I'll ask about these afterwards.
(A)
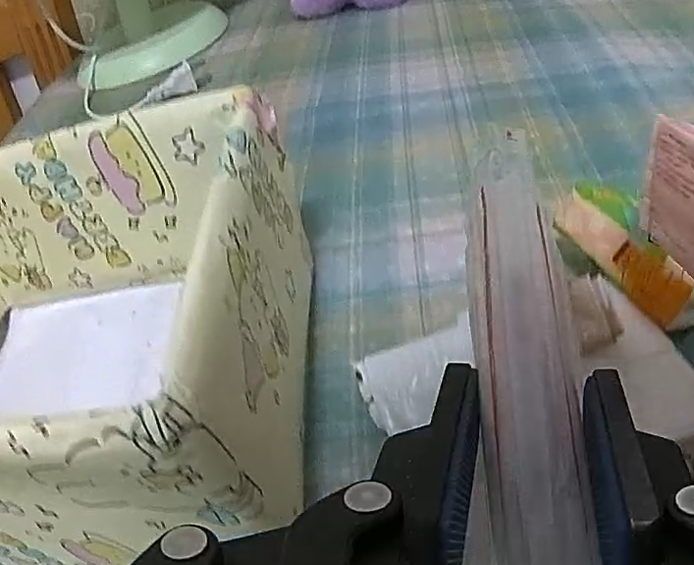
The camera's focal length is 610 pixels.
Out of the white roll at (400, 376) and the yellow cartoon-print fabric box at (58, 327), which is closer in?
the white roll
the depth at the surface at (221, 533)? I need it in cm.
16.6cm
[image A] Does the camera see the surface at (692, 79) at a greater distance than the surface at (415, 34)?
no
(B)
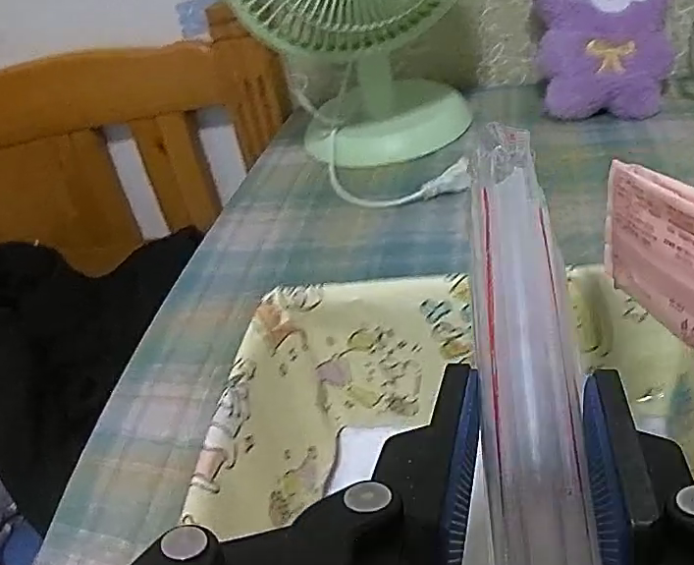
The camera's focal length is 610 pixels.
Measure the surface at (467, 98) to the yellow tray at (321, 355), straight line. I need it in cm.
45.1cm
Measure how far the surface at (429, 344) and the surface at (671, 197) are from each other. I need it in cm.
13.8cm
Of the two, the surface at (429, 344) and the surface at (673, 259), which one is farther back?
the surface at (429, 344)
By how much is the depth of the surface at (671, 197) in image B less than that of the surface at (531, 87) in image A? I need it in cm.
24.0cm
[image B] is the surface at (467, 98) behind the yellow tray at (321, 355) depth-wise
yes
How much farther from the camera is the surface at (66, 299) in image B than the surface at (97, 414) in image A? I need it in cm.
67.1cm
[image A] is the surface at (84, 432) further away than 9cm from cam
yes
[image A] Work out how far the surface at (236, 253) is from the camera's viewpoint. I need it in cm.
17.9cm
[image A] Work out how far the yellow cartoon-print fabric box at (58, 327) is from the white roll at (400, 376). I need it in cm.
19.3cm
